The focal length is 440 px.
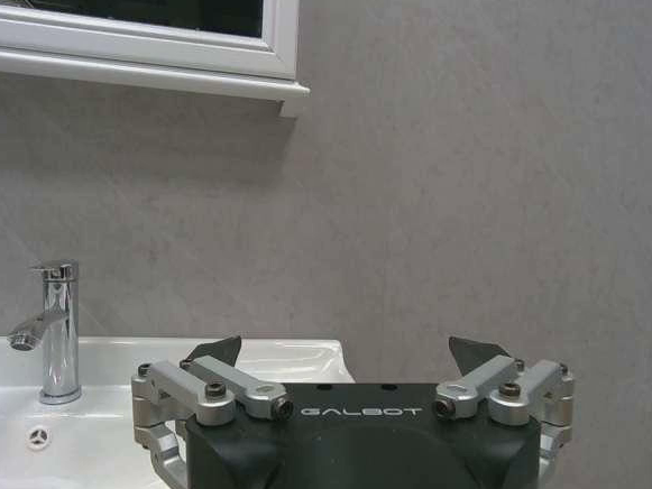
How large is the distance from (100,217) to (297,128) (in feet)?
1.11

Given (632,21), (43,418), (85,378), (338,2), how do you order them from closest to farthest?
(43,418) → (85,378) → (338,2) → (632,21)

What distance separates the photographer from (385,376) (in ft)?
2.52

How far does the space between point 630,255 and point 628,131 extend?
0.791ft

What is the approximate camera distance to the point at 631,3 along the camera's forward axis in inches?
33.01

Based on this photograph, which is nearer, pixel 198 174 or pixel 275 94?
pixel 275 94

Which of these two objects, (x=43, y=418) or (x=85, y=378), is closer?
(x=43, y=418)

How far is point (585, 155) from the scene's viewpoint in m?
0.83

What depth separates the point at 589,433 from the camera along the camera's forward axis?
2.785 feet

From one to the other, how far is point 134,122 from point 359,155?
0.36 m

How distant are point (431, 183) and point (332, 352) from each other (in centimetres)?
33.9

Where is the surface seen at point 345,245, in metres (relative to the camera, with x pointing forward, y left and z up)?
(0.747, -0.032, -0.001)

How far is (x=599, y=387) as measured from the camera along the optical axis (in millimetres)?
850

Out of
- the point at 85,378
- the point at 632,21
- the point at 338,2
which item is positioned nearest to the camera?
the point at 85,378

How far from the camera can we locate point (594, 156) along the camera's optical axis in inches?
32.85

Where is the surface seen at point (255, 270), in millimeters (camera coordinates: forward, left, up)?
(718, 116, -43)

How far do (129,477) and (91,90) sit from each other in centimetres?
55.1

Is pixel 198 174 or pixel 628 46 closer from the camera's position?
pixel 198 174

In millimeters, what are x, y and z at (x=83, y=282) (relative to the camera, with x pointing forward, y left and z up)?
(667, 372, -58)

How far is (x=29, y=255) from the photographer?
2.137 ft

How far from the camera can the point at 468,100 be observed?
0.78 metres

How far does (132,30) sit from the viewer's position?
1.846ft

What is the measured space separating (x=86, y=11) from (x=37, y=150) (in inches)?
8.45
